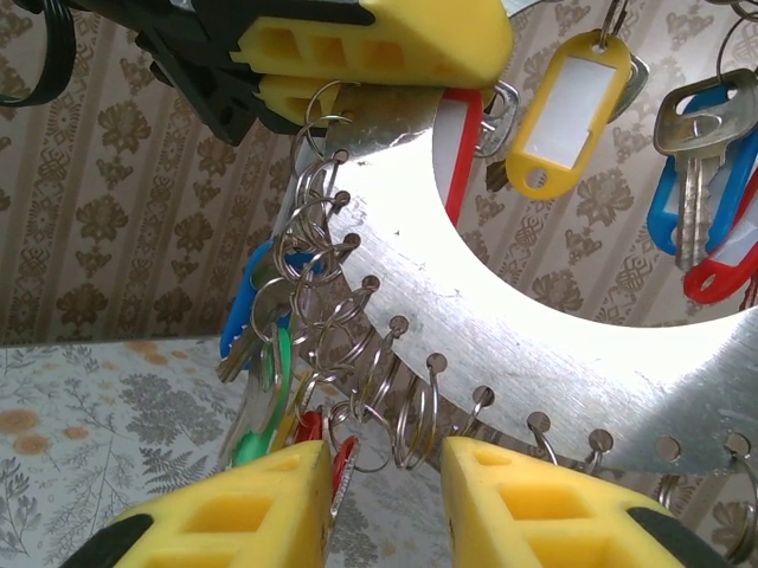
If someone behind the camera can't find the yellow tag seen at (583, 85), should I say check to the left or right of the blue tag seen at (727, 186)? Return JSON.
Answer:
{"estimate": "left"}
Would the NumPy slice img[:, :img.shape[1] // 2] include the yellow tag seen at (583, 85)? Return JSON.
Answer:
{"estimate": "no"}
